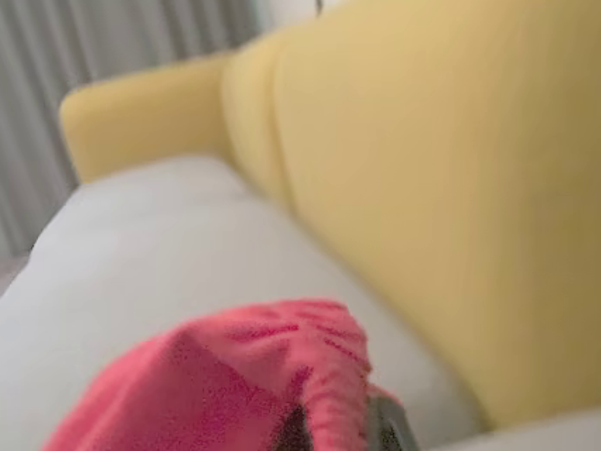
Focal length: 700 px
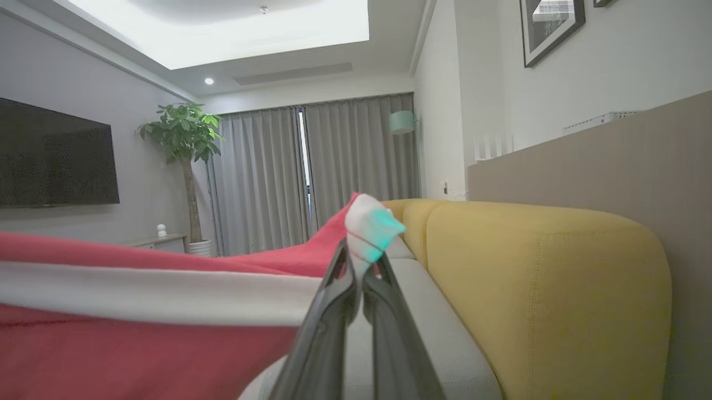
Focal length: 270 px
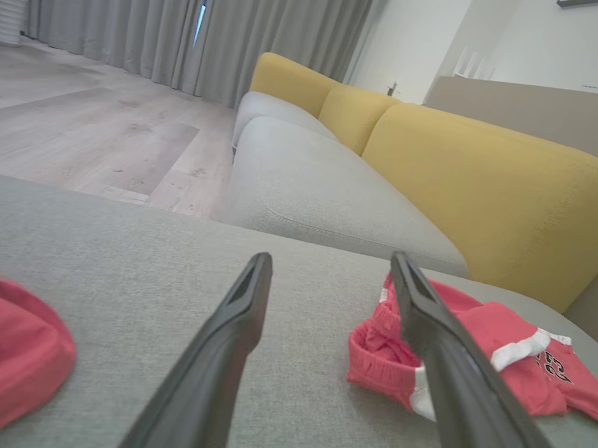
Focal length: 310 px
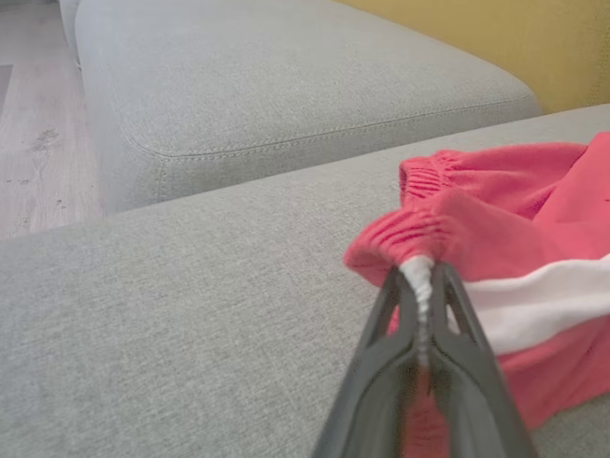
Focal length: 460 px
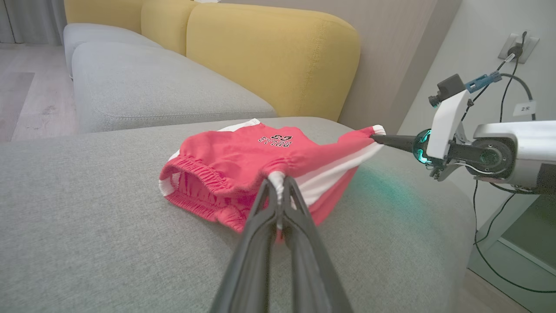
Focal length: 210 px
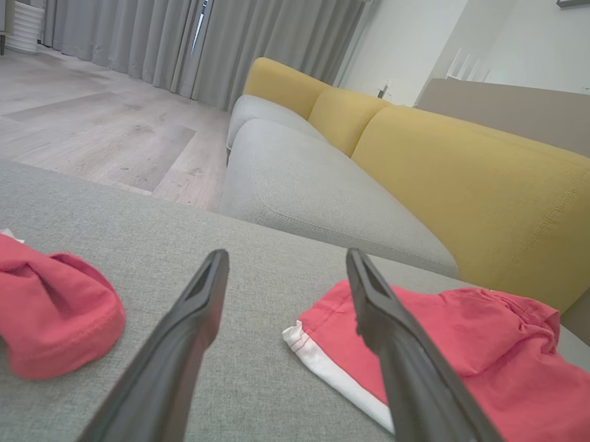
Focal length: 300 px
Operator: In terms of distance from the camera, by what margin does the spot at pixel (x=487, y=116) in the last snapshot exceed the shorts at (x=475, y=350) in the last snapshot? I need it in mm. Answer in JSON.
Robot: {"answer_mm": 1039}
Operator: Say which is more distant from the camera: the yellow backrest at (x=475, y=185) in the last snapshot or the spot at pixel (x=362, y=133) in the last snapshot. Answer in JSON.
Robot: {"answer": "spot at pixel (x=362, y=133) in the last snapshot"}
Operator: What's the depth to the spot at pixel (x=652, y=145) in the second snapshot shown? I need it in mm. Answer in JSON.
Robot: {"answer_mm": 556}
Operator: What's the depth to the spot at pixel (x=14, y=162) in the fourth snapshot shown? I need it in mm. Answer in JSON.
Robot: {"answer_mm": 1245}
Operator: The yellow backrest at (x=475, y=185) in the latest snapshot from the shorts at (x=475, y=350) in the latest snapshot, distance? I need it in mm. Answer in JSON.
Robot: {"answer_mm": 707}
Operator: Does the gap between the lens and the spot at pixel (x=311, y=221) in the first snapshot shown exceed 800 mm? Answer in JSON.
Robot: {"answer": true}
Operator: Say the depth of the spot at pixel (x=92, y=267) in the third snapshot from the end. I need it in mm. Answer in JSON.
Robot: {"answer_mm": 257}
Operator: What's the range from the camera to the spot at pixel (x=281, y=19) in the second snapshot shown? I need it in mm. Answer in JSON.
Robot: {"answer_mm": 2545}
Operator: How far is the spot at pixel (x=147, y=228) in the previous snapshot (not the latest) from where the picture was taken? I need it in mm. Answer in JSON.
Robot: {"answer_mm": 186}
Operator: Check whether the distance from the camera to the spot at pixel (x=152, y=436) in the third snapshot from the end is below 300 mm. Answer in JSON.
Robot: {"answer": true}
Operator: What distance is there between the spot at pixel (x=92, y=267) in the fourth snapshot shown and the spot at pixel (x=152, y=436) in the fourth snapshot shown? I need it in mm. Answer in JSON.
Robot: {"answer_mm": 119}
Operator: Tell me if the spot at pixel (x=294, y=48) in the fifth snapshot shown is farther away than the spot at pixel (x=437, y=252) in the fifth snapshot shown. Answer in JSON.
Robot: {"answer": true}
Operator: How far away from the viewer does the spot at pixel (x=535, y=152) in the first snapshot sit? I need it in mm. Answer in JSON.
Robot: {"answer_mm": 489}
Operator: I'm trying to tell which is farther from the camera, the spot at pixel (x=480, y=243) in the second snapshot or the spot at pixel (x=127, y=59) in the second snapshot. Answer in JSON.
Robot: {"answer": "spot at pixel (x=127, y=59) in the second snapshot"}
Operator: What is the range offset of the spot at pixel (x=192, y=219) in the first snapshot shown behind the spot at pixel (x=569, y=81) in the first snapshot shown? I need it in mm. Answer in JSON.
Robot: {"answer_mm": 899}
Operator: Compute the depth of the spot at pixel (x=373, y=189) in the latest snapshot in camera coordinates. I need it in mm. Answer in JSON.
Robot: {"answer_mm": 980}
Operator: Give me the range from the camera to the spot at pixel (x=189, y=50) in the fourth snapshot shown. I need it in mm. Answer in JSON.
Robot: {"answer_mm": 657}
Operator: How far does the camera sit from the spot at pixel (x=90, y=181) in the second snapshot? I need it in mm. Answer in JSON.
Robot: {"answer_mm": 2155}
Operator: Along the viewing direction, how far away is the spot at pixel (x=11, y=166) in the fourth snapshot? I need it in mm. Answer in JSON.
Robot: {"answer_mm": 1229}
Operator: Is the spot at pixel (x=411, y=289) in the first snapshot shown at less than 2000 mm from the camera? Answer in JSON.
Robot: {"answer": true}
